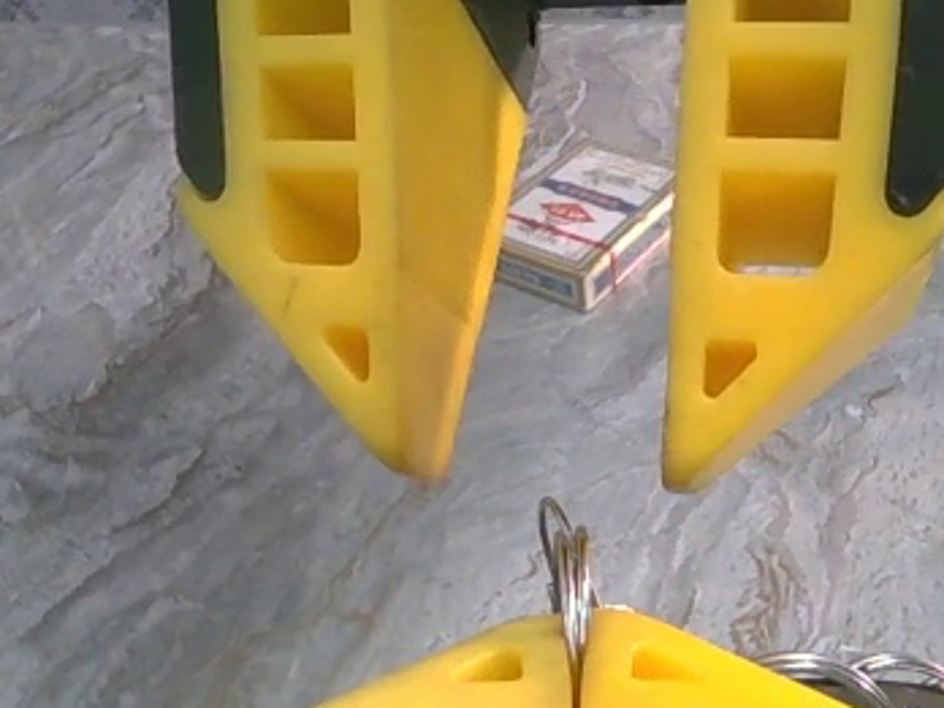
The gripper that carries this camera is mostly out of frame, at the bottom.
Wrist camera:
Distance from the jaw tips to the small card pack @ (581, 223) along the approach axis, in cm?
32.1 cm
am I lined up on the small card pack @ (581, 223) to within 4.7 cm
Write 1 for yes and 0 for no.
0
